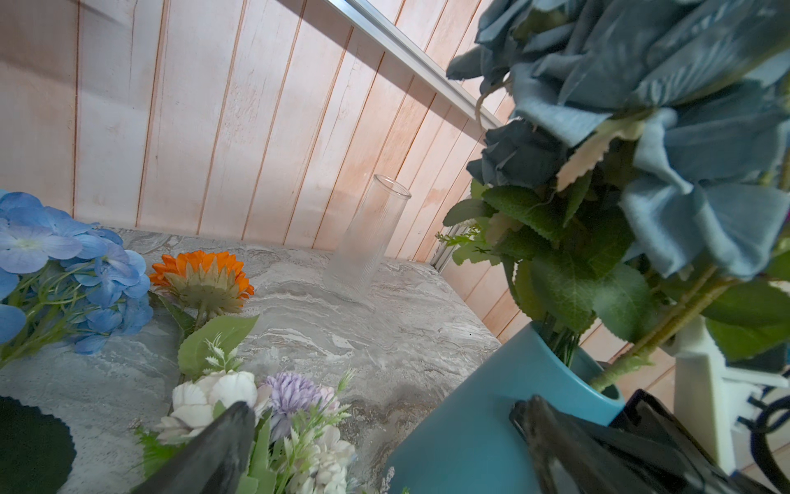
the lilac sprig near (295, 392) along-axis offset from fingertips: 90 mm.
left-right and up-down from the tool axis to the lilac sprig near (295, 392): Left by 70 mm, then down by 101 mm.
